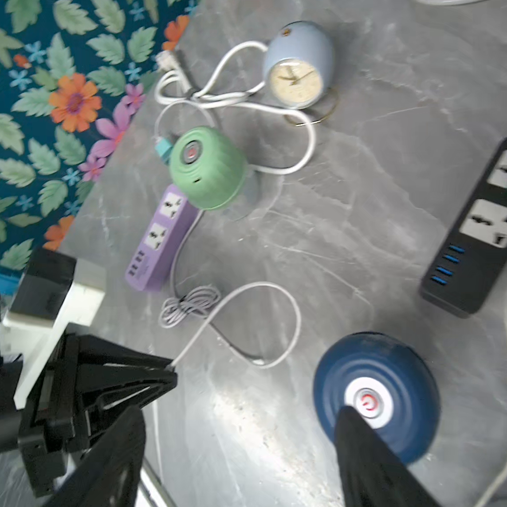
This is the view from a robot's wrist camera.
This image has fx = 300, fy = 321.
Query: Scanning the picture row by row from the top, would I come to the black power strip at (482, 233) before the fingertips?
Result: yes
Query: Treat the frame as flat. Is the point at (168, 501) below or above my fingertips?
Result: below
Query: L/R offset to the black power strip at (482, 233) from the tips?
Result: 0.222 m right
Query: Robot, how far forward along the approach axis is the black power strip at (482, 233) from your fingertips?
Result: 0.184 m
